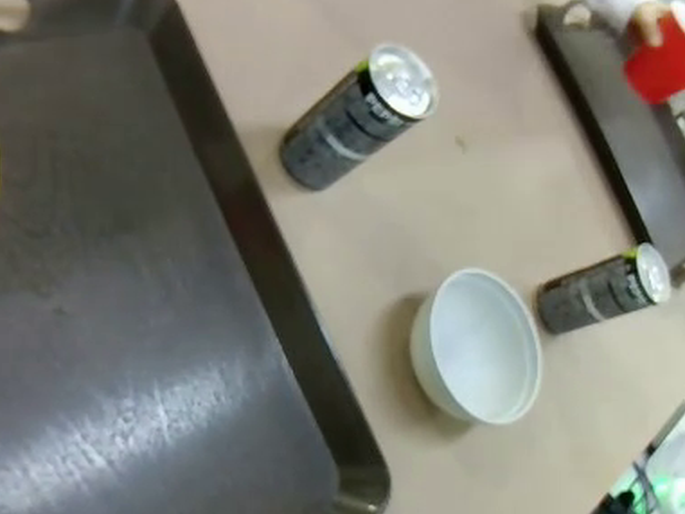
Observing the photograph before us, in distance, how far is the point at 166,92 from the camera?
41.4 centimetres

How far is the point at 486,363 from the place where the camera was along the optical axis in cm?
49.2

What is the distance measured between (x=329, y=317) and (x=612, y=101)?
60.0cm

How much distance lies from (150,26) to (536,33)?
0.52 meters

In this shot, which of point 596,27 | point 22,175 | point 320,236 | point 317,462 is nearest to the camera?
point 22,175

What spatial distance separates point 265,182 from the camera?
0.44m

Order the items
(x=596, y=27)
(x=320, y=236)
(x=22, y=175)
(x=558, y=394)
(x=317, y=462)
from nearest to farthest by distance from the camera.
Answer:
(x=22, y=175) → (x=317, y=462) → (x=320, y=236) → (x=558, y=394) → (x=596, y=27)

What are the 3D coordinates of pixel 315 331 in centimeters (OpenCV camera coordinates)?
(-1.6, 4.5, 39.1)

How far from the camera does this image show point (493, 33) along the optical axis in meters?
0.70

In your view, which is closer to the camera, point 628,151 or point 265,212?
point 265,212

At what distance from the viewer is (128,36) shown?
0.41 metres

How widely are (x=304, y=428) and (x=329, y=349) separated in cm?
5.2

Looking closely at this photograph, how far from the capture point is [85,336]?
33.0 cm

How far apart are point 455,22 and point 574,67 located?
0.22 metres

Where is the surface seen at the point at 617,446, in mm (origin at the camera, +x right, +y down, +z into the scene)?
(271, 183, 584)

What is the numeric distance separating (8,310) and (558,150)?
1.906ft

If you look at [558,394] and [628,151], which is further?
[628,151]

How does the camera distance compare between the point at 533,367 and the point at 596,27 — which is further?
the point at 596,27

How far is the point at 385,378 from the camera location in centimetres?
44.5

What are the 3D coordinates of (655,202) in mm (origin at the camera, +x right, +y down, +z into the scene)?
(417, -82, 807)

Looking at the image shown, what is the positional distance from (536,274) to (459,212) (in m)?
0.10

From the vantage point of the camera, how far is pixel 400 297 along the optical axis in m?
0.48

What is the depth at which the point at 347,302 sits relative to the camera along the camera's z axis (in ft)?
1.47
